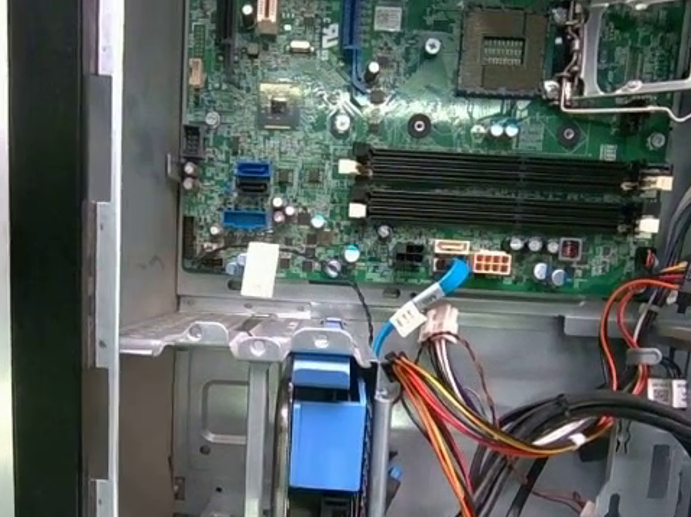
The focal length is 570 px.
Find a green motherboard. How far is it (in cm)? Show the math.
Location: (401, 72)
Opposite edges: (186, 124), (665, 147)
Apparent size = √((665 - 186)² + (147 - 124)²) = 480 px
Physical size ≈ 24.0 cm
Depth = focal length × physical size / apparent size = 570 × 24.0 / 480 = 28.5 cm
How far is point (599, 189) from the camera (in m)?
0.282
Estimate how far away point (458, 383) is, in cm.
28.9
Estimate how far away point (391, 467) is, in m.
0.323
